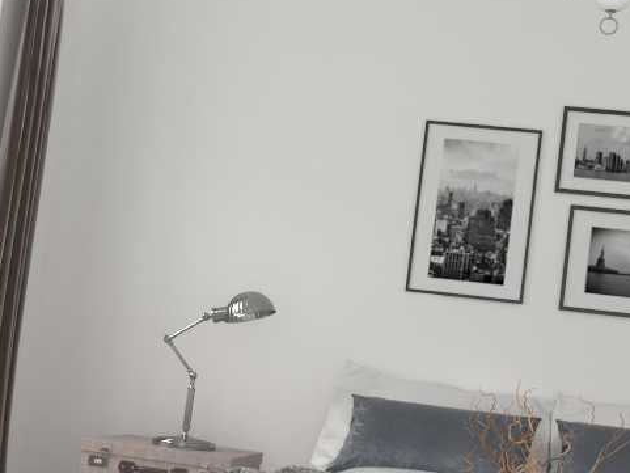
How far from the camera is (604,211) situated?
17.2ft

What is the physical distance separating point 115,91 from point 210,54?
1.65 ft

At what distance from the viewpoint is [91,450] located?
4.85 metres

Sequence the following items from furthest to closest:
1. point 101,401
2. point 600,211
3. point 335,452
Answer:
point 101,401, point 600,211, point 335,452

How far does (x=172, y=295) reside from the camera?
18.5ft

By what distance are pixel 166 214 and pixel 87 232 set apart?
410 millimetres

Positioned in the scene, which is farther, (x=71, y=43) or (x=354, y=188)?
(x=71, y=43)

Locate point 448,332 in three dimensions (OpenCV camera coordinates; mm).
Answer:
(617, 441, 5321)

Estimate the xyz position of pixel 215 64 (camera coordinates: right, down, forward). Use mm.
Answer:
(-478, -828, 5737)

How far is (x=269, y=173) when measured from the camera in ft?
18.4

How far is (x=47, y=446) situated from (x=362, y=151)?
207cm

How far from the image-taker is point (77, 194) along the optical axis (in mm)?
5793

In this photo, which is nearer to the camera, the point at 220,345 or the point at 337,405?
the point at 337,405

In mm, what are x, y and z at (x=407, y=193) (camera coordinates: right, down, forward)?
(437, -202, 5452)

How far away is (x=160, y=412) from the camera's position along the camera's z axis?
5.55 metres

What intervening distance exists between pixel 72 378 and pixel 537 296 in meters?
2.26

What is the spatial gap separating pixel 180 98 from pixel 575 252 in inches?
80.5

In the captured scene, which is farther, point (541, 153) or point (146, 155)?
point (146, 155)

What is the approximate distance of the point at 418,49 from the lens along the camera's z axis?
554 centimetres

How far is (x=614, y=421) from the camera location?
4814 mm

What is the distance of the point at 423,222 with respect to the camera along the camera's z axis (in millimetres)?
5410

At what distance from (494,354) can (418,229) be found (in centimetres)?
68

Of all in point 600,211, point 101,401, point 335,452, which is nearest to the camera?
point 335,452
